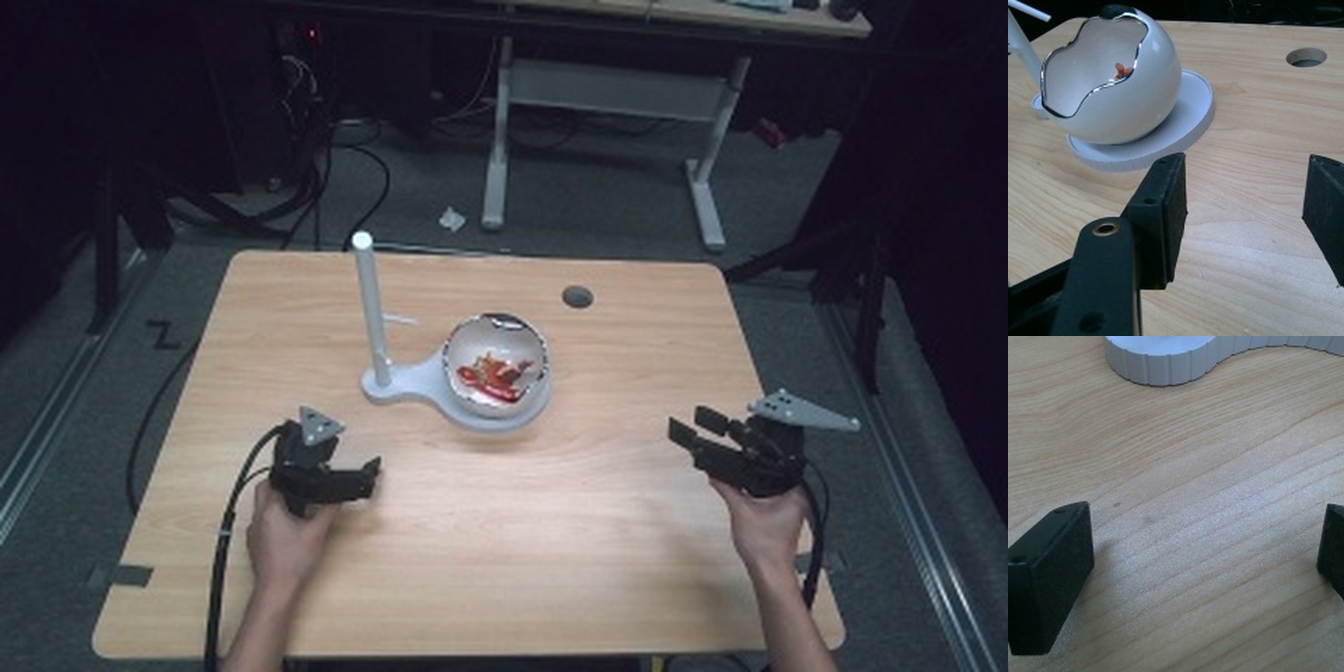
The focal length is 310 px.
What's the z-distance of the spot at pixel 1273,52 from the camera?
about 39.0cm
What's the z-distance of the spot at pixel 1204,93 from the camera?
about 34.1cm
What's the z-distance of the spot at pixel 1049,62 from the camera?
about 32.3cm
